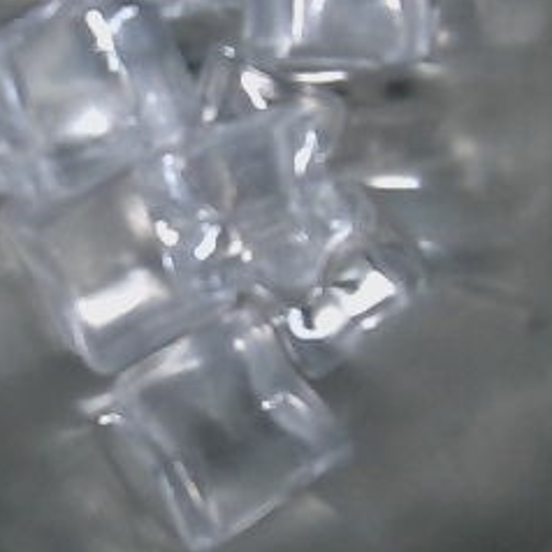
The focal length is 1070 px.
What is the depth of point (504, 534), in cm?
12.6
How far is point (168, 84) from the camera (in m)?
0.145
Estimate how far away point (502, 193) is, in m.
0.143
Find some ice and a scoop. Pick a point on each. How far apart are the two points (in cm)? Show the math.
Ice: at (214, 427), depth ~ 13.4 cm
Scoop: at (492, 411), depth ~ 13.5 cm
Gap in the image plane ~ 3.5 cm
Depth gap = 13.5 - 13.4 = 0.1 cm
Straight-line distance = sqrt(gap in the image plane**2 + depth gap**2) = sqrt(3.5**2 + 0.1**2) = 3.5 cm
